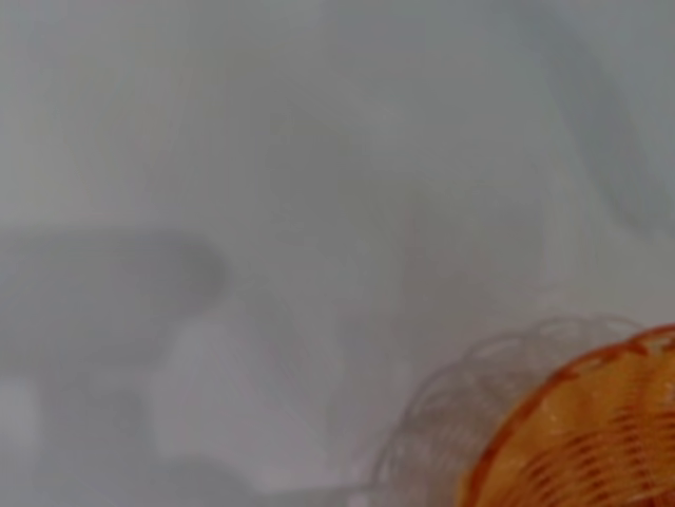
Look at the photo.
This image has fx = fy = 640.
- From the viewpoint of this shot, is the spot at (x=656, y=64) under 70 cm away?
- Yes
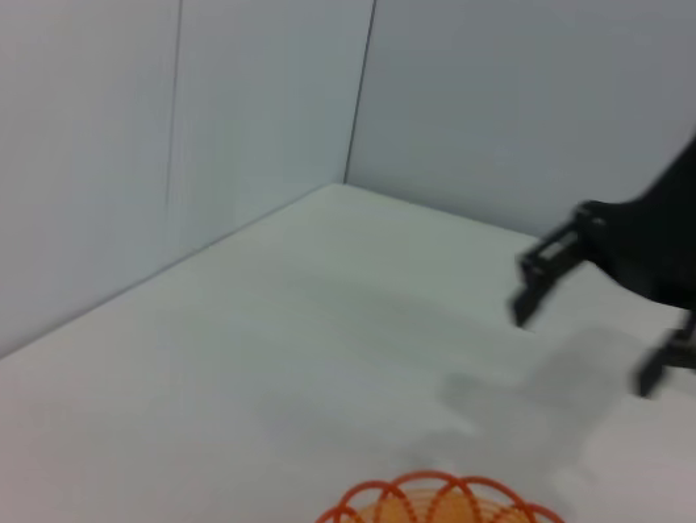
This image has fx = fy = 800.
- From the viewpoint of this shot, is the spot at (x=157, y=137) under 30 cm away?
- No
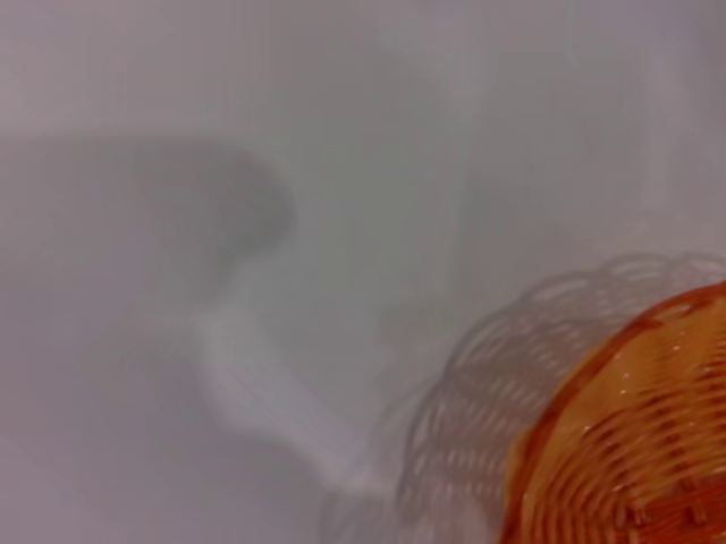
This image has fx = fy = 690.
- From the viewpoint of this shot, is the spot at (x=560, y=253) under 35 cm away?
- Yes
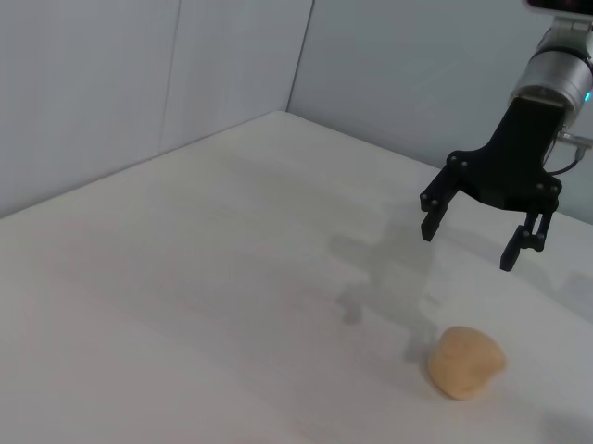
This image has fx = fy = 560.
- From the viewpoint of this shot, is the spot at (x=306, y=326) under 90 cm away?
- Yes
